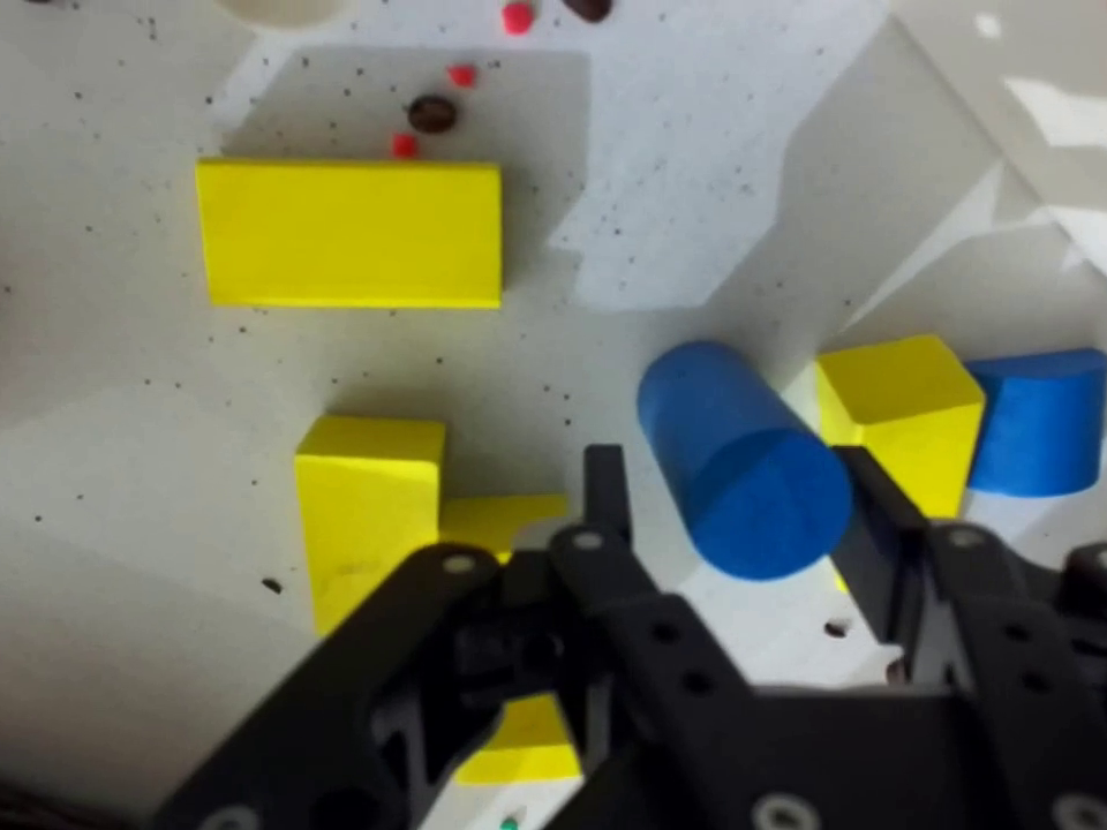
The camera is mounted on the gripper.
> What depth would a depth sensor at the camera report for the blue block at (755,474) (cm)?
14.8 cm
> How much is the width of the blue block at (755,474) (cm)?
2.8 cm
